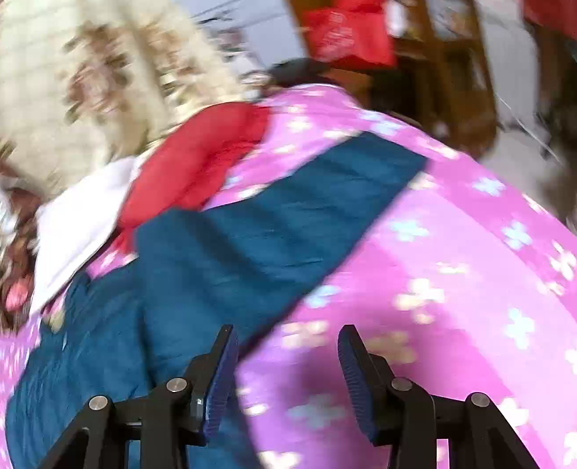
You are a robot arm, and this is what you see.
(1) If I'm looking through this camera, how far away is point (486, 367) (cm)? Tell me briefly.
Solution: Around 18.4 centimetres.
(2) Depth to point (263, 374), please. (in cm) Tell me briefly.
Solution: The depth is 25.1 centimetres.
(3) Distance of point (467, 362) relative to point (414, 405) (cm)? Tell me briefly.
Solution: Estimated: 20.1 centimetres.
